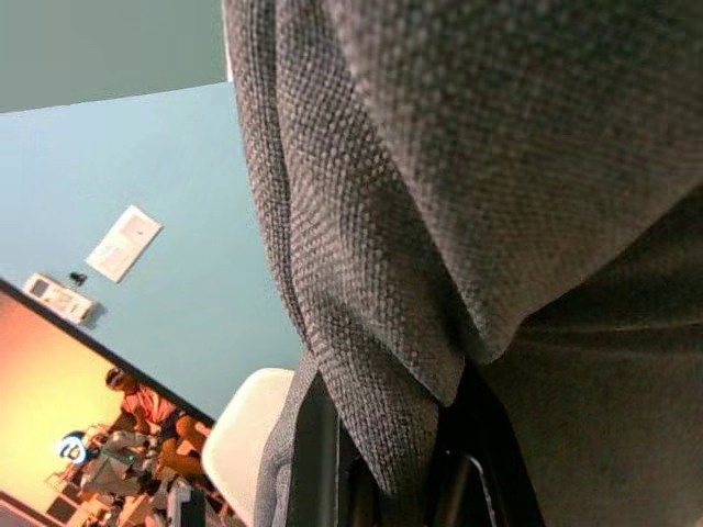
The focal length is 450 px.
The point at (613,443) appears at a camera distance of 104 mm.
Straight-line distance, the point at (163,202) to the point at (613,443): 983 mm.
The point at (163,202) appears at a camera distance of 953 mm.
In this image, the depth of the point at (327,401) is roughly 71 mm.
